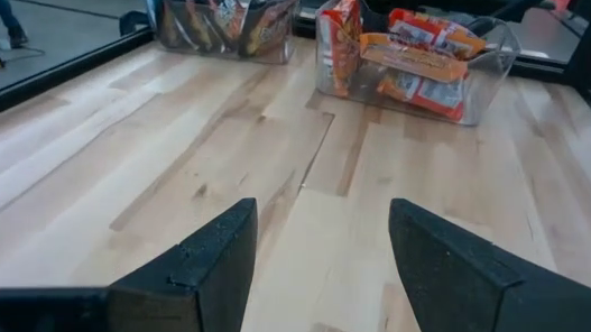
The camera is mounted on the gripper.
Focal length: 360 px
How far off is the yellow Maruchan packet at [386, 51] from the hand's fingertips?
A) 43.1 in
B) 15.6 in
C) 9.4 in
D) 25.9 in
B)
